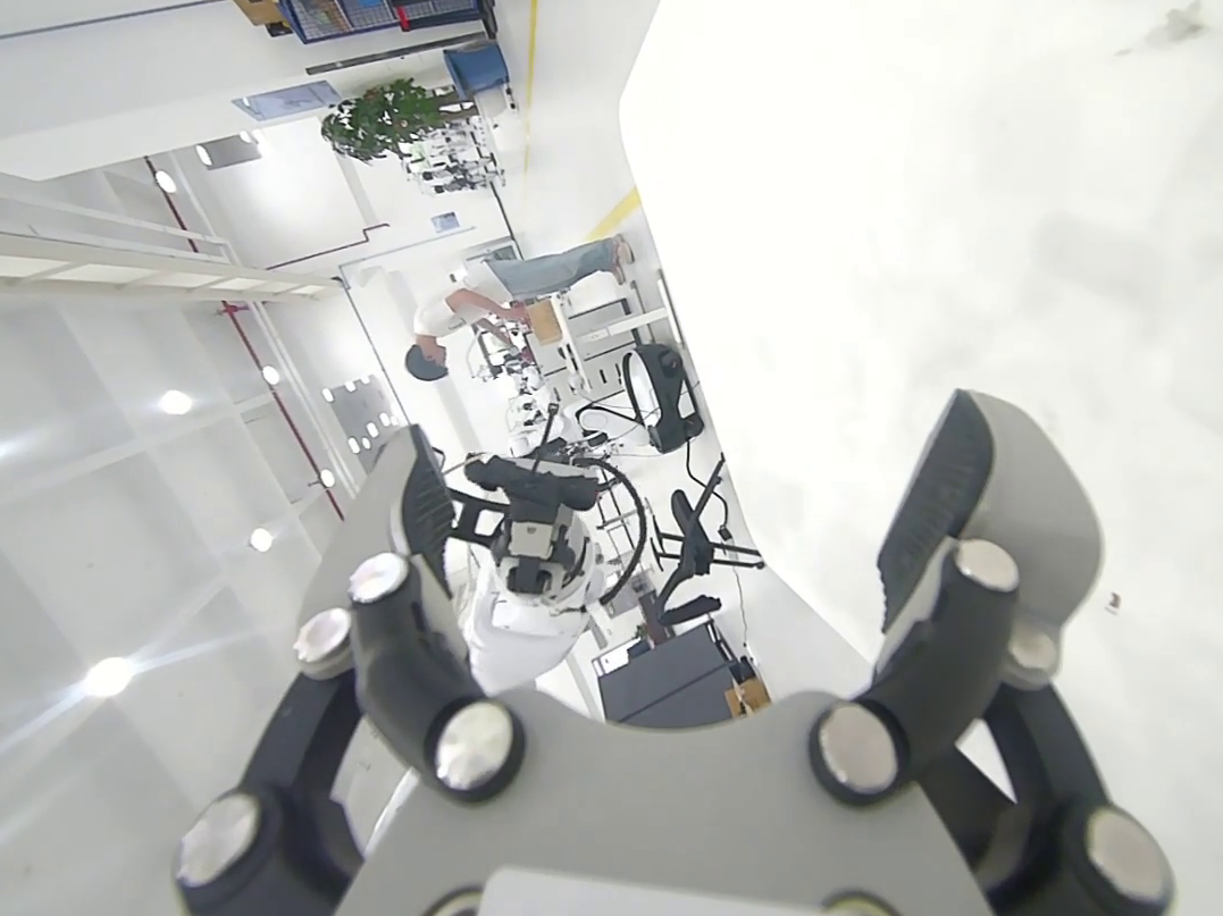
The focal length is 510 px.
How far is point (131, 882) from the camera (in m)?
3.146
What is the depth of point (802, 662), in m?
3.053
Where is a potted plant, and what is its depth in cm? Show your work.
Position in the image: (371, 125)
Edges: (330, 146), (438, 97)
Apparent span = √((438 − 330)² + (146 − 97)²) = 119 px
True span ≈ 113.6 cm
Distance from the camera = focal length × true span ÷ apparent span = 510 × 113.6 ÷ 119 = 486.9 cm
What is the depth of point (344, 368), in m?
5.987
